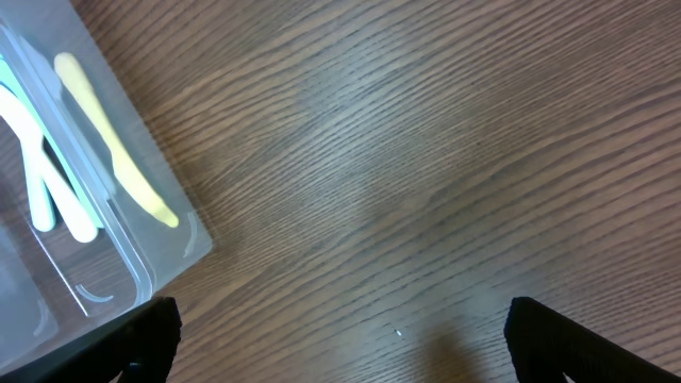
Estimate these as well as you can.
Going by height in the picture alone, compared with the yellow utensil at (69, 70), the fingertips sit lower.
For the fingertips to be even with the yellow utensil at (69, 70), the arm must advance 23.4 centimeters.
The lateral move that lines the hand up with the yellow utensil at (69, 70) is 23.0 centimeters to the left.
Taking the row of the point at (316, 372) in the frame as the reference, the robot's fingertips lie above it.
